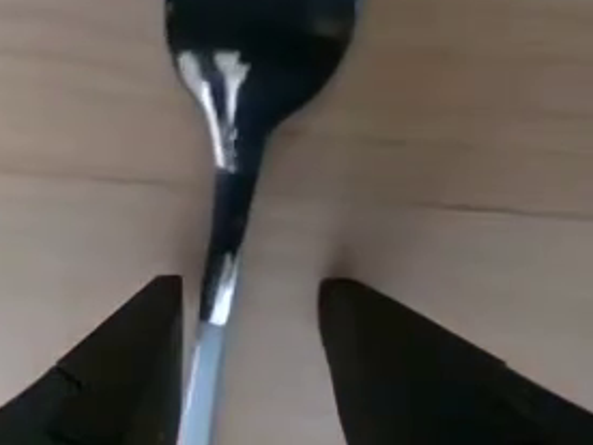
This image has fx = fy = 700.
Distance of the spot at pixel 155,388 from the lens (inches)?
Approx. 2.6 in
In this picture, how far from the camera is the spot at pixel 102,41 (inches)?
Approx. 3.5 in
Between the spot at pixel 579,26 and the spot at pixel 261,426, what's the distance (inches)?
Approx. 3.1 in
